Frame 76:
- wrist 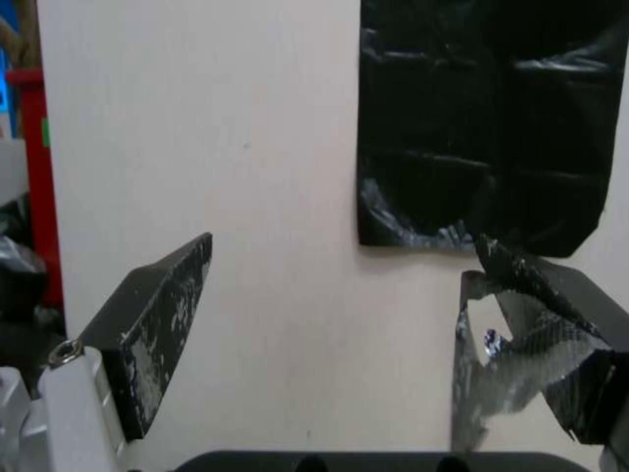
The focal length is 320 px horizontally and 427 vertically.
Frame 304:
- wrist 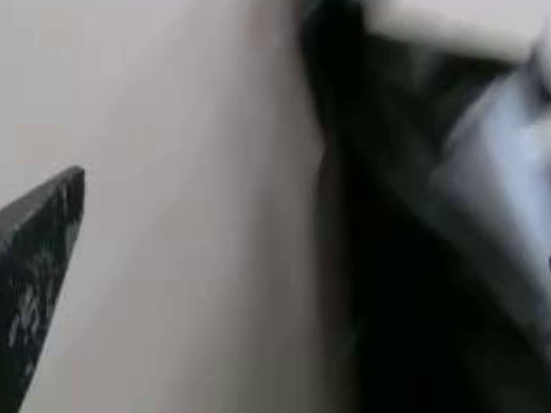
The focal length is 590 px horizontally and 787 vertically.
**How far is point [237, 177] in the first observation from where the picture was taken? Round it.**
45 centimeters

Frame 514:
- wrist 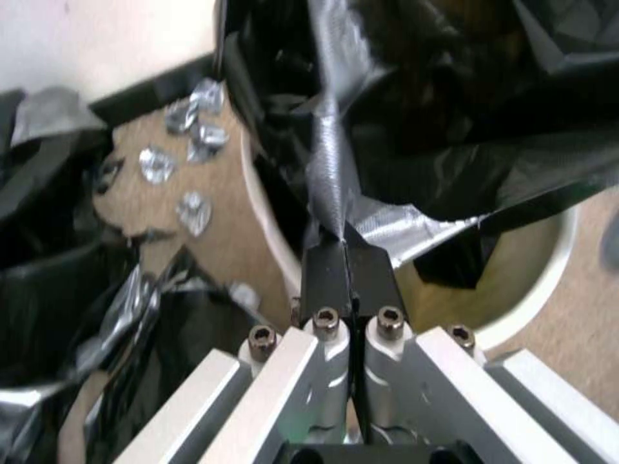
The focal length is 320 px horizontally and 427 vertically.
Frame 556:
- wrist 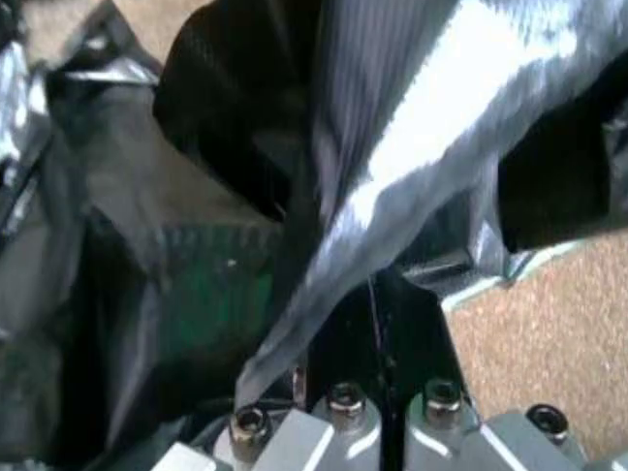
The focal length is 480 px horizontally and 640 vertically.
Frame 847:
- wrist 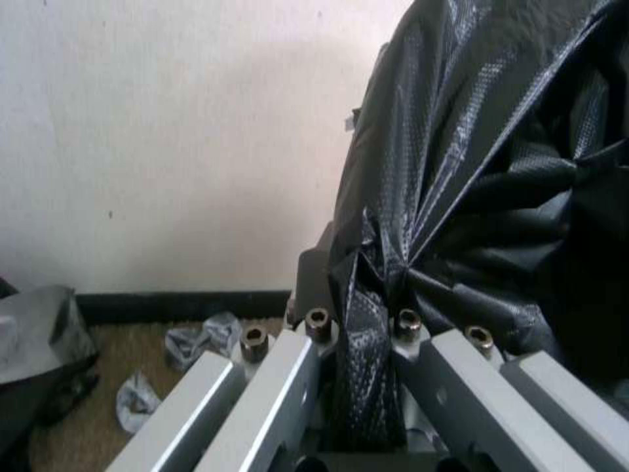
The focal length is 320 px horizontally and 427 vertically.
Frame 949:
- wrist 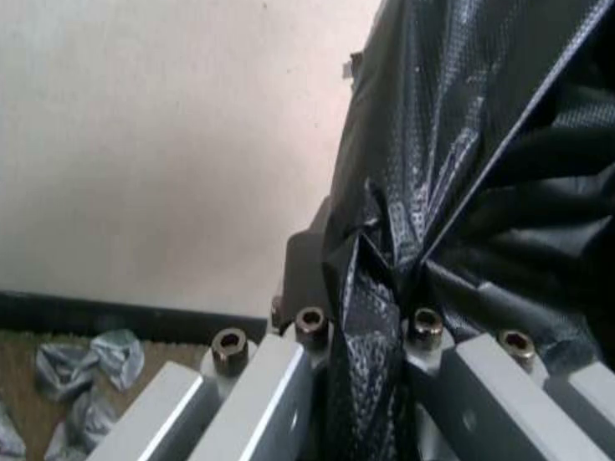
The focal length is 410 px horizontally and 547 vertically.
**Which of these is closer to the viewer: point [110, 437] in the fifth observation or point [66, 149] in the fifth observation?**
Point [66, 149] in the fifth observation

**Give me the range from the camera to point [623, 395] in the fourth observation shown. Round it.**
32 centimeters

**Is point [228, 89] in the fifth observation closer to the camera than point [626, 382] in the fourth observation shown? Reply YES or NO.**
YES

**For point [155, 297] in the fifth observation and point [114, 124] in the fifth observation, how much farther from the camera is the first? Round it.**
17 centimeters

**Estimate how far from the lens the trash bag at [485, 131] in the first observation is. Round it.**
43 centimeters

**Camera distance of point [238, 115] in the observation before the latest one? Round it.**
30 centimeters

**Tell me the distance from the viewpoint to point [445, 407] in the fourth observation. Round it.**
9 centimeters

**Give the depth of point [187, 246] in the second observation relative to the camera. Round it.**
42 centimeters

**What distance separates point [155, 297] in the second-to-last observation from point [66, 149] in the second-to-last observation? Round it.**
21 centimeters

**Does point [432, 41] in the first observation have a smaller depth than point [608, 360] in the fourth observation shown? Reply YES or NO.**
NO

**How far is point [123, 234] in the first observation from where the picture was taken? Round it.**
46 centimeters

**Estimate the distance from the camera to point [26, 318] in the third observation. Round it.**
30 centimeters

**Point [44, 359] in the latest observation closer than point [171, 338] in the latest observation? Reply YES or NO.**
YES

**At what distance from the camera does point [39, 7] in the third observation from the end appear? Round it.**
36 centimeters

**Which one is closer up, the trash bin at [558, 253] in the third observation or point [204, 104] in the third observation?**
The trash bin at [558, 253] in the third observation

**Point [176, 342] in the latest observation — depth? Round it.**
54 centimeters

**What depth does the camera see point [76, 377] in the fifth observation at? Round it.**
39 centimeters

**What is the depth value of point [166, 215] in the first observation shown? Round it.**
45 centimeters

